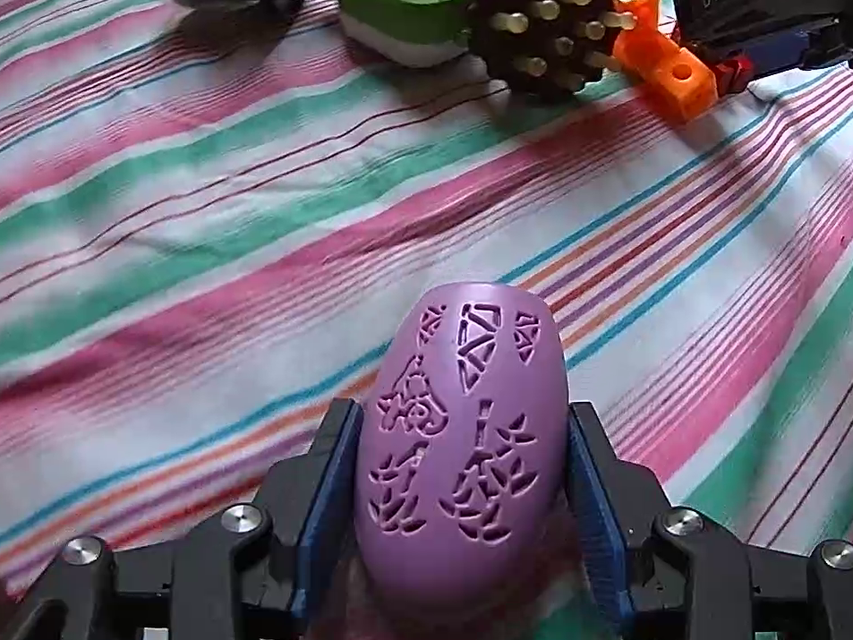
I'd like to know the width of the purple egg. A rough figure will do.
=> around 0.04 meters
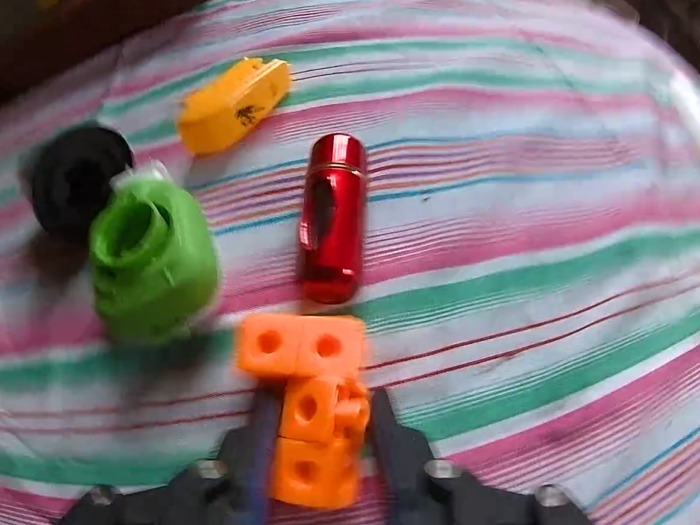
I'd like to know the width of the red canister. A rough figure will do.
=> around 0.02 meters
